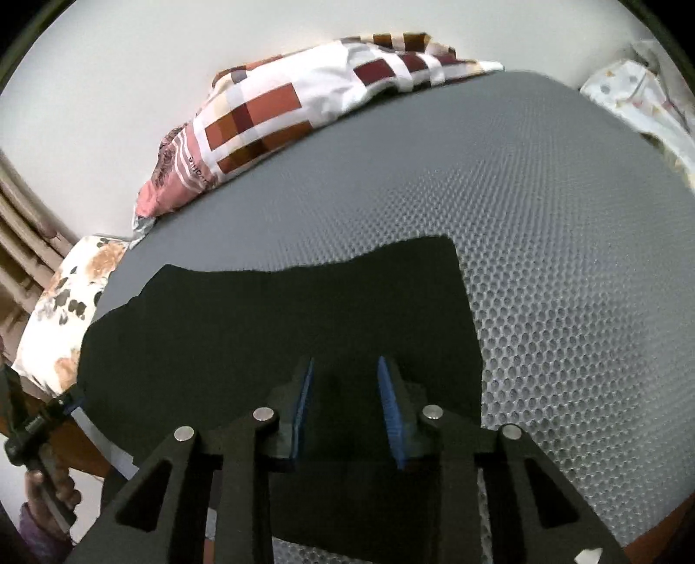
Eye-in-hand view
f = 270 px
Q1. Is the spot at pixel column 262, row 280 more distant from the camera than 100 mm?
A1. Yes.

Q2. Give me the range from the camera to the mat located at column 542, row 216. (in mm) Tell me briefly.
A2. 138 mm or so.

Q3. I need to know which of the pants located at column 282, row 313 and the checked cloth located at column 269, row 113 is farther from the camera. Tell me briefly.
A3. The checked cloth is farther.

Q4. How far off is the mat located at column 542, row 216 from the checked cloth located at column 269, row 113 (mm)? Tell me briefly.
A4. The distance is about 388 mm.

Q5. Report the depth value at the spot at pixel column 277, row 272. (in mm) Tell me briefly.
A5. Its depth is about 203 mm.

